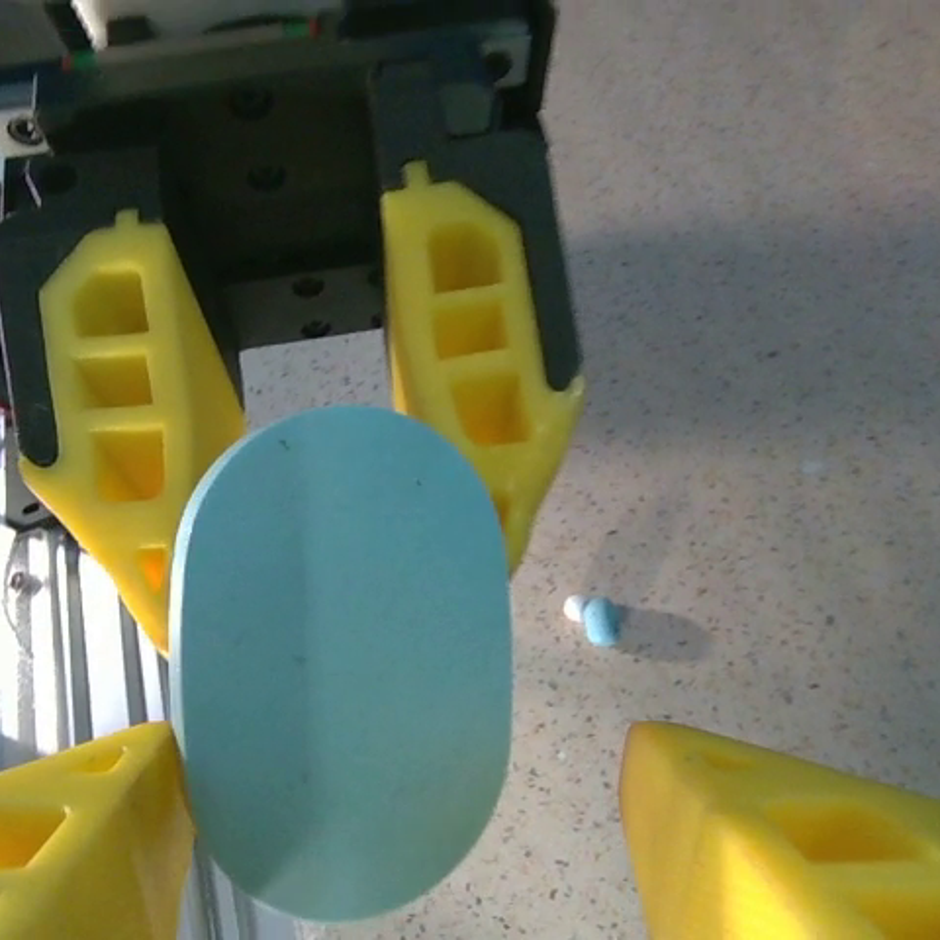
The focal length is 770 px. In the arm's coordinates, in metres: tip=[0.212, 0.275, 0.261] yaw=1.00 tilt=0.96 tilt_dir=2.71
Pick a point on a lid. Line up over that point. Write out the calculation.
Lid: at (341, 657)
Where the gripper would land: (409, 762)
Offset right in the image: about -0.006 m
Offset up in the image: about 0.011 m
Image right, in the arm's axes = (cos(yaw), sin(yaw)) = (cos(1.00), sin(1.00)) = (0.540, 0.841)
Image up, in the arm's axes = (-sin(yaw), cos(yaw)) = (-0.841, 0.540)
Move = offset right * image right + offset up * image up = -0.006 * (0.540, 0.841) + 0.011 * (-0.841, 0.540) = (-0.012, 0.001) m
New position = tip + move = (0.212, 0.275) + (-0.012, 0.001) = (0.200, 0.276) m
Distance to move = sqrt((-0.012)^2 + 0.001^2) = 0.012 m
Lined up before moving (within 0.02 m)? 0.012 < 0.02, so yes
